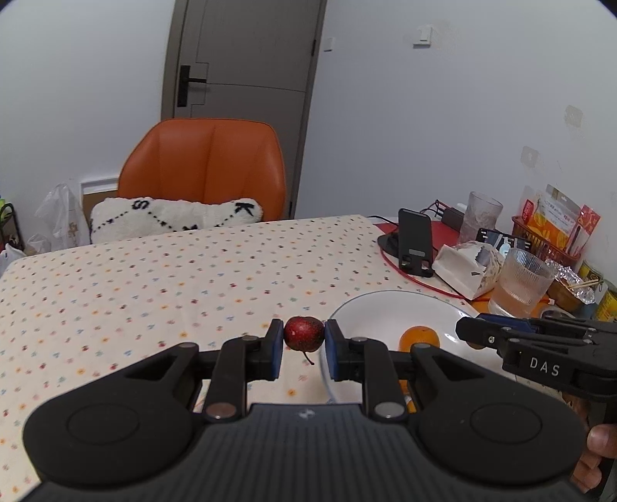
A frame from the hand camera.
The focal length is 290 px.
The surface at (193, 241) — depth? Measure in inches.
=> 17.1
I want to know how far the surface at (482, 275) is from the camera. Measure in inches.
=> 14.2
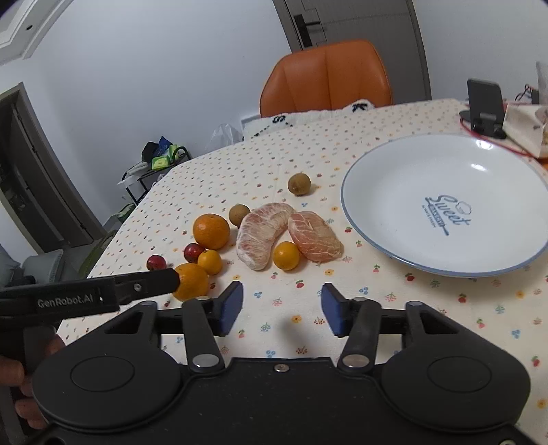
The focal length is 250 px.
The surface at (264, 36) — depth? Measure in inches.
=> 52.1
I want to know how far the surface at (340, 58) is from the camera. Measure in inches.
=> 26.9
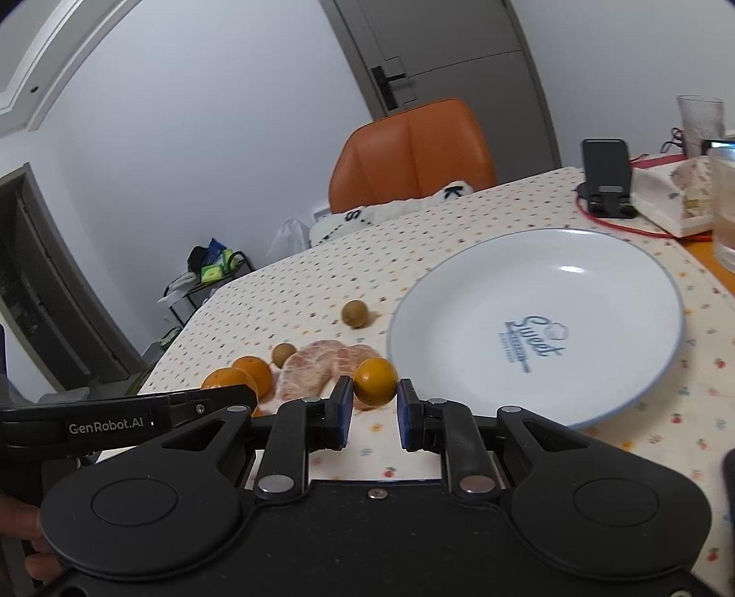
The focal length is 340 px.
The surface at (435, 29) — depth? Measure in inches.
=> 49.1
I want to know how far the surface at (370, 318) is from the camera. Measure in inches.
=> 13.6
